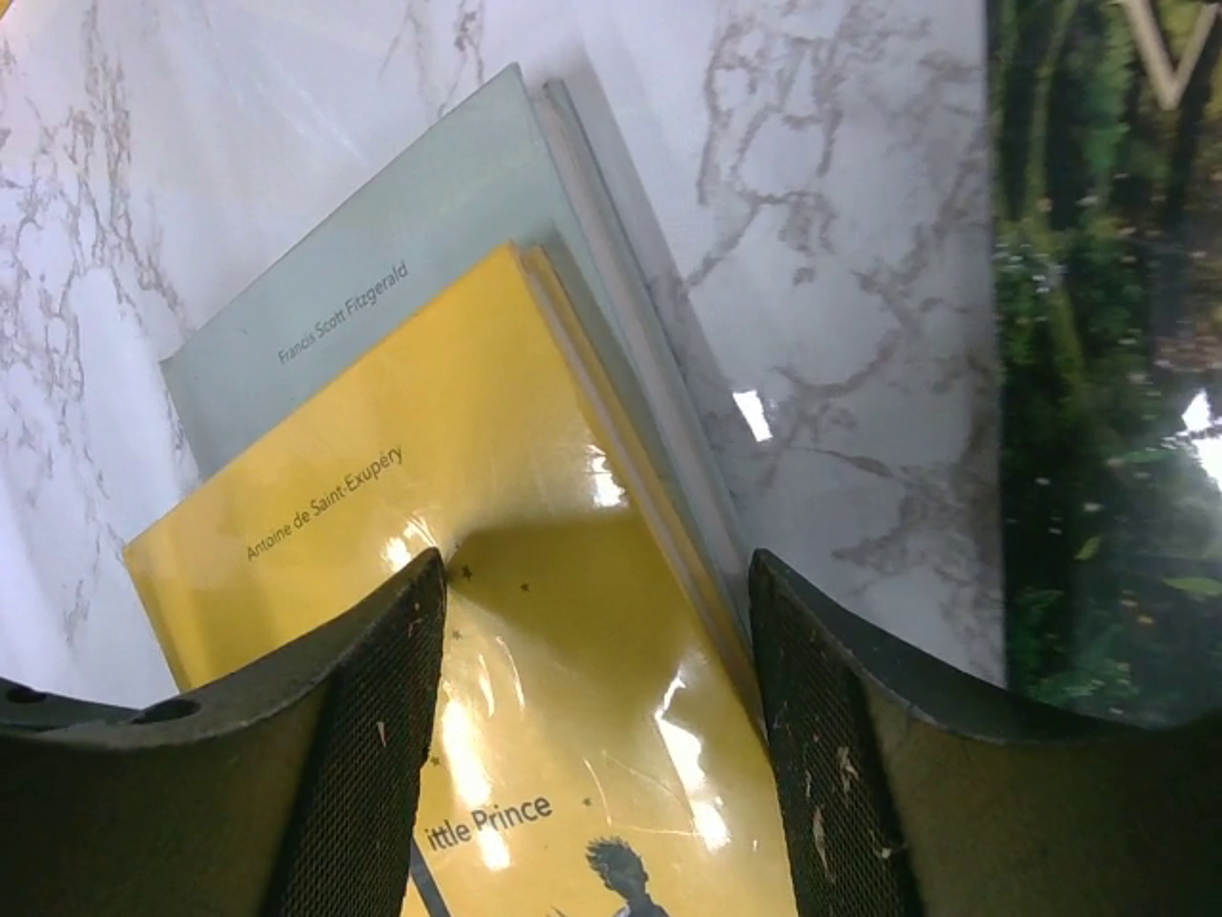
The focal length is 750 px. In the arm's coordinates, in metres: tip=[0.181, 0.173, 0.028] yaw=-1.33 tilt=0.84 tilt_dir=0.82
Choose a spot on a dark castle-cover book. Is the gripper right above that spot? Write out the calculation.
Dark castle-cover book: pixel (1104, 86)
Spot straight below the gripper: (598, 564)
Gap right in the picture ≈ 0.078 m
Gap up in the picture ≈ 0.081 m
Picture right, in the arm's axes = (cos(yaw), sin(yaw)) = (cos(-1.33), sin(-1.33)) = (0.238, -0.971)
Picture up, in the arm's axes = (-sin(yaw), cos(yaw)) = (0.971, 0.238)
Move = gap right × picture right + gap up × picture up = 0.078 × (0.238, -0.971) + 0.081 × (0.971, 0.238) = (0.097, -0.056) m
Target = tip + move = (0.181, 0.173) + (0.097, -0.056) = (0.278, 0.117) m
Length of the move = √(0.097² + (-0.056)²) = 0.112 m
Lined up (within 0.02 m)? 0.112 ≥ 0.02, so no
